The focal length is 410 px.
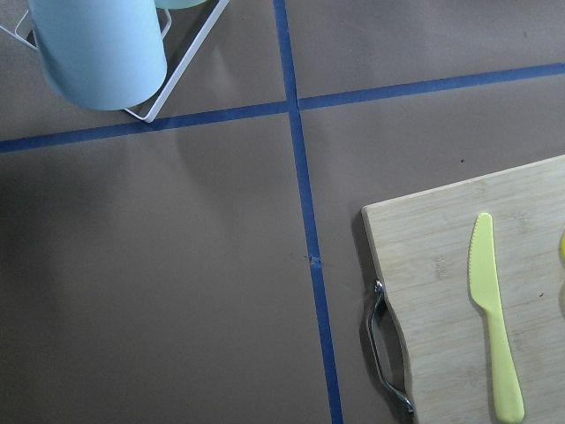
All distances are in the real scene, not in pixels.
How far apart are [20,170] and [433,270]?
1.143 feet

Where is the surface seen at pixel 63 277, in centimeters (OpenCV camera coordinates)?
(-18.1, 5.2, 33.8)

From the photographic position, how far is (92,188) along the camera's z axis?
339mm

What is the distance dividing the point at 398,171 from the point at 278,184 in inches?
4.00

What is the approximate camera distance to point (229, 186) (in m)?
0.34

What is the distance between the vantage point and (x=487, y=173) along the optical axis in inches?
13.64

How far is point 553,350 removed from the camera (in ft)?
1.10

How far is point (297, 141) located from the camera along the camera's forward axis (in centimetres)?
34.5

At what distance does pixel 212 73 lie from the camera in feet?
1.12

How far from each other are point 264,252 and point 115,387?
16.7cm

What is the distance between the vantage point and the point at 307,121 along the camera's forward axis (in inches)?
13.59

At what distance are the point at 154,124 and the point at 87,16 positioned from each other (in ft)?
0.46

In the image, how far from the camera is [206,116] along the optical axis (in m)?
0.34

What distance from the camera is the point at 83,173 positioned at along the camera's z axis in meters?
0.34

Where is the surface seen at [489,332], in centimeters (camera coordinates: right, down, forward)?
(16.8, 9.6, 33.4)

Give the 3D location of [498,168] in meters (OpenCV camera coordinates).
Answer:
(0.182, -0.039, 0.346)

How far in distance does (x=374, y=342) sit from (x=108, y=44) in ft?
0.95

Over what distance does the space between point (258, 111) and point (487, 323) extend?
0.842 ft
